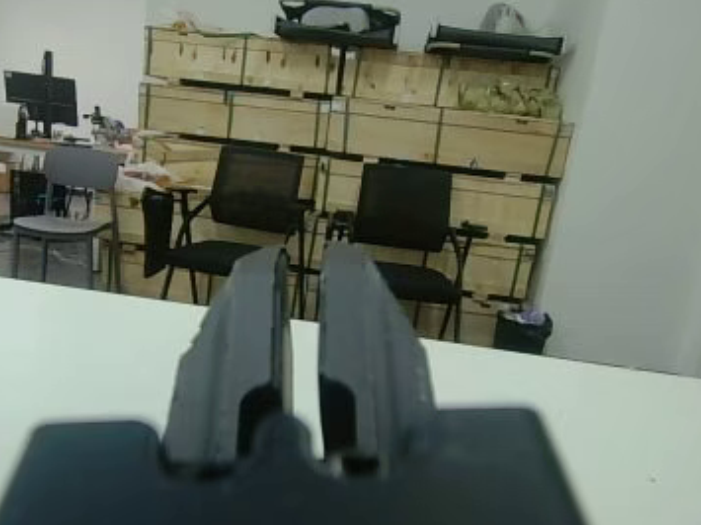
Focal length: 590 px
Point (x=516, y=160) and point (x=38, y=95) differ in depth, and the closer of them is point (x=516, y=160).
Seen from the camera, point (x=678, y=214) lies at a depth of 2.49 meters.
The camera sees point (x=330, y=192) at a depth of 2.81 meters.
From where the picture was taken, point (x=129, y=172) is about 2.68 meters away.
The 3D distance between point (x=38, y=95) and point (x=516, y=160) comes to 2.75 meters.
